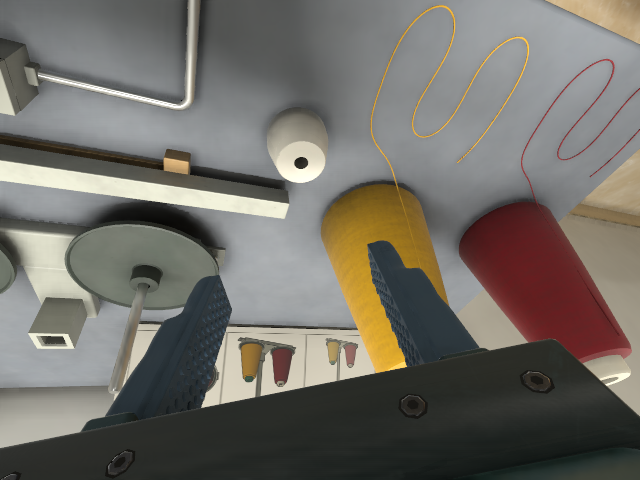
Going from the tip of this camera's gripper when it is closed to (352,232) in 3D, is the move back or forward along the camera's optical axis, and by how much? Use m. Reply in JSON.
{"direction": "forward", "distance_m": 0.100}

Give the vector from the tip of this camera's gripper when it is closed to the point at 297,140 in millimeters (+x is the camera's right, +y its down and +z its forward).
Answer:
(-3, -77, 48)

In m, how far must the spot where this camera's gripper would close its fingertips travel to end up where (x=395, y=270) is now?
0.05

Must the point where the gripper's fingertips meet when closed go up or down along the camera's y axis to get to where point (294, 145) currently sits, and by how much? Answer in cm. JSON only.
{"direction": "up", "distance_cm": 7.5}

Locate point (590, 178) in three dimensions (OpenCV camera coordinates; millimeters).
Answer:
(252, -57, 306)

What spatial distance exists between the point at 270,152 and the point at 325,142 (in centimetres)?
3.7

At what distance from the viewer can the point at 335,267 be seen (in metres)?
0.27

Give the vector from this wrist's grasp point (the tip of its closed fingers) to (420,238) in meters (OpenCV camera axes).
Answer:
(0.085, -0.018, 0.093)

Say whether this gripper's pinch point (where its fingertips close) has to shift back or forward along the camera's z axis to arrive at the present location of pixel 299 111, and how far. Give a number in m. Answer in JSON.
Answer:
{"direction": "forward", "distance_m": 0.063}

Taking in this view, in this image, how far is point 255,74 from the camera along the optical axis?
0.20 m

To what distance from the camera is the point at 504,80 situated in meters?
0.23

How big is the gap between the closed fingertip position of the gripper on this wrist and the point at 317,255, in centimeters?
18.3

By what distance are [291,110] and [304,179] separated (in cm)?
4.5

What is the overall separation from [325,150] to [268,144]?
0.127 feet

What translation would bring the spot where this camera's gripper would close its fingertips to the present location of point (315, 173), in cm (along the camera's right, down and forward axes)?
(0.7, -6.1, 6.7)

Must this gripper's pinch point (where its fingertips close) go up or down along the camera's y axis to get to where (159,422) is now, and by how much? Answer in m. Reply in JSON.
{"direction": "down", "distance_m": 0.017}

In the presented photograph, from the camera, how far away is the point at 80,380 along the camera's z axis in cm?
46.5

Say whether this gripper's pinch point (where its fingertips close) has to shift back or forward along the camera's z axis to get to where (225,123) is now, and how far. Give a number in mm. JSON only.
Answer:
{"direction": "forward", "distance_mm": 69}

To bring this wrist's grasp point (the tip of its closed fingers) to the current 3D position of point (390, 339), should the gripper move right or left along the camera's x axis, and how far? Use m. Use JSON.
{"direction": "right", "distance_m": 0.054}

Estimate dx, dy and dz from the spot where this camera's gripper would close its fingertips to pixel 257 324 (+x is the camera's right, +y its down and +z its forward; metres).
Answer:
(-0.069, 0.090, 0.267)
